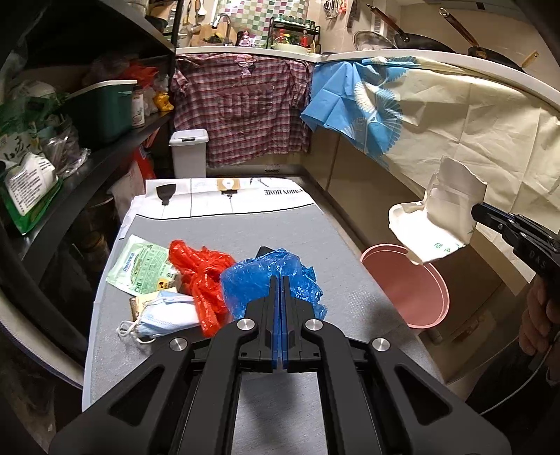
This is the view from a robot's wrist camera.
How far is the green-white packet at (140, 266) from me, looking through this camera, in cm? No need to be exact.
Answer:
29 centimetres
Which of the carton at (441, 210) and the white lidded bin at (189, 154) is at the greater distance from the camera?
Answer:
the white lidded bin
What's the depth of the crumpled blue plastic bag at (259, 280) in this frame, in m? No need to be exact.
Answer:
0.14 metres
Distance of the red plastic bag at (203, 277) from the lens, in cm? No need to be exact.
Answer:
25 centimetres
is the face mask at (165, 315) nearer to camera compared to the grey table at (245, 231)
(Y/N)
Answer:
Y
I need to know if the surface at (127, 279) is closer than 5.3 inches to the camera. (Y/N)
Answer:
N
